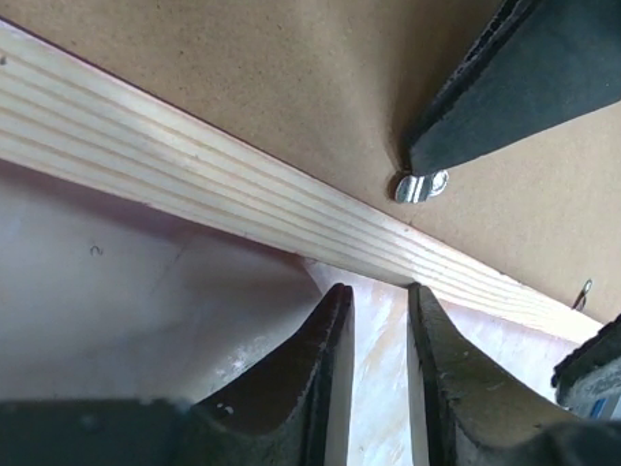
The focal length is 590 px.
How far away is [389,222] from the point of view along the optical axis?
13.7 centimetres

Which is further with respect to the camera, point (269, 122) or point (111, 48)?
point (269, 122)

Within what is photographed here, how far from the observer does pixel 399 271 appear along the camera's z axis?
0.15 meters

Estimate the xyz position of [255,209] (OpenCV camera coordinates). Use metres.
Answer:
(-0.009, -0.004, 0.106)

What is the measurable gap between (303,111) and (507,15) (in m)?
0.05

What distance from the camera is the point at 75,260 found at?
103 millimetres

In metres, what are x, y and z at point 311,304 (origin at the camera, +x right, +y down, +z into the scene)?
(0.001, 0.018, 0.151)

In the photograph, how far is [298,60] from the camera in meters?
0.11

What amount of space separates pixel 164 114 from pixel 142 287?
4.0cm

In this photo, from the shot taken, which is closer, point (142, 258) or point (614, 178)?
point (142, 258)

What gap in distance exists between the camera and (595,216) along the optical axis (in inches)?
10.47

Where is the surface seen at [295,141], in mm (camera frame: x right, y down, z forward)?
(-3, -18, 115)

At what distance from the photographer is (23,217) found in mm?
94

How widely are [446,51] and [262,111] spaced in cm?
5.7

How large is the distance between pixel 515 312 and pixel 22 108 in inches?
7.40

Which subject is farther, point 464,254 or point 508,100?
point 464,254

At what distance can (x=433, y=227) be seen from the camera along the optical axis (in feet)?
0.54

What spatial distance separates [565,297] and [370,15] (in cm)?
20.2

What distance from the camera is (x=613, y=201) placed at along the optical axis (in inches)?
11.04

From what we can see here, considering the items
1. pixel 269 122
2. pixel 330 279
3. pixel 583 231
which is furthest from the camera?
pixel 583 231

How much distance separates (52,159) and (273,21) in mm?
44

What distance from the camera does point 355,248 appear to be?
5.18 inches

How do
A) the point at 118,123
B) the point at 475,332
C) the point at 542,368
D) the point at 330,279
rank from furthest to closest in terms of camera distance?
the point at 542,368 > the point at 475,332 > the point at 330,279 > the point at 118,123
